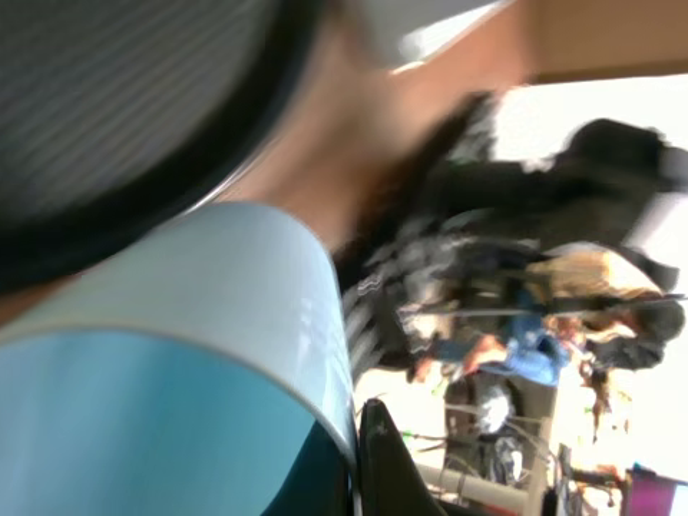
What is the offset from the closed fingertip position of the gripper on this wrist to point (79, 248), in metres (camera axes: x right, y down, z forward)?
(-0.082, -0.037, 0.048)

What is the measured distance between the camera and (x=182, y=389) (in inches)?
5.15

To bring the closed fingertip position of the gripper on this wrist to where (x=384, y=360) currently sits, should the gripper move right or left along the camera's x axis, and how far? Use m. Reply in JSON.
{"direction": "right", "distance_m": 0.026}

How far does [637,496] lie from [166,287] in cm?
149.6

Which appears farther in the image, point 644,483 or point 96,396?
point 644,483

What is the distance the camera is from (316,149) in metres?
0.264

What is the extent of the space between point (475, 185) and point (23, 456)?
32.2 cm

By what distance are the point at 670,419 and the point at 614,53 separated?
2.992 meters

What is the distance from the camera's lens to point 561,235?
0.322 m

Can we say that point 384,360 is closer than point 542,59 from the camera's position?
Yes

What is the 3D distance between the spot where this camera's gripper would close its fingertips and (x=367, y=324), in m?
0.195

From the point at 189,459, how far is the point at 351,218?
0.667 ft

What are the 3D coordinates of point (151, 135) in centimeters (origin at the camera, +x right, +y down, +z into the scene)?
(-7.1, -4.5, 17.3)

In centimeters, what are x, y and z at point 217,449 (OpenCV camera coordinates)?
(-3.4, 5.1, 12.4)

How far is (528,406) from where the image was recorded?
2624 mm

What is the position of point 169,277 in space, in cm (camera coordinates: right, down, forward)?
(-3.0, 0.3, 8.0)

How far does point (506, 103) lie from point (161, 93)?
0.484 metres

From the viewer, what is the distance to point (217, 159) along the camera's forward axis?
0.186 meters

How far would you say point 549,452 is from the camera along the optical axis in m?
1.166

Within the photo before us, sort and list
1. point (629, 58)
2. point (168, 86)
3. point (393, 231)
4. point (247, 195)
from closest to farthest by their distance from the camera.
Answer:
point (168, 86) < point (247, 195) < point (393, 231) < point (629, 58)

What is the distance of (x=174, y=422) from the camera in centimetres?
12.5

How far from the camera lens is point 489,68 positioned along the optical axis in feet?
1.752

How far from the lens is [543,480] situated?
1111 mm

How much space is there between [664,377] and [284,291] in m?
3.353

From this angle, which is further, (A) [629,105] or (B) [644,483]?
(B) [644,483]

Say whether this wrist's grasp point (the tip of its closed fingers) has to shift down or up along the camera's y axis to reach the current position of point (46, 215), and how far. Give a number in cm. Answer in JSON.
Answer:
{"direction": "up", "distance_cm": 4.7}

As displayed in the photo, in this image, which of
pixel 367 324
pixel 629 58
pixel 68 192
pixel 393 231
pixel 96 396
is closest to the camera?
pixel 96 396
